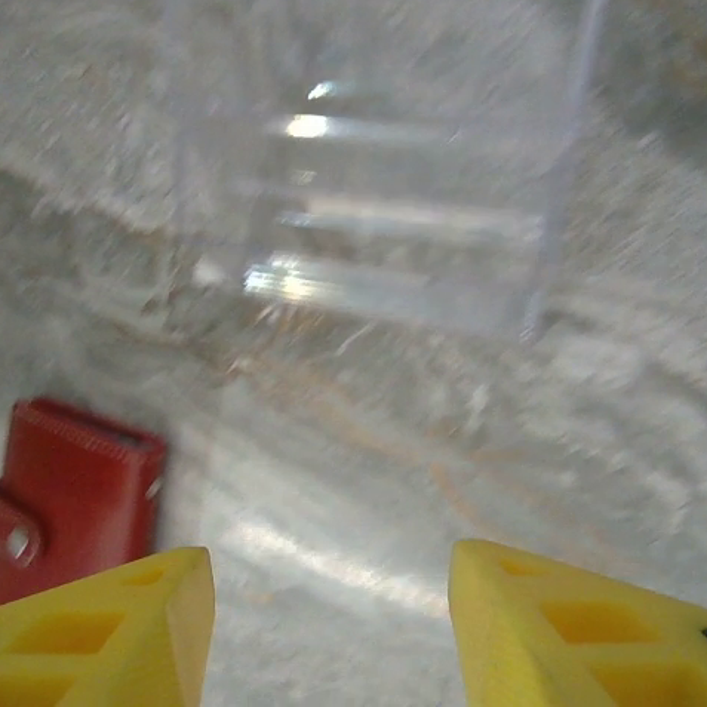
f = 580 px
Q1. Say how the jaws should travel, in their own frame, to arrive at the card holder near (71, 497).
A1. Left by 10.2 cm, down by 7.8 cm, forward by 11.4 cm

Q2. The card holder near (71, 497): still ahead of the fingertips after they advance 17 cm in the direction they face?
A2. No

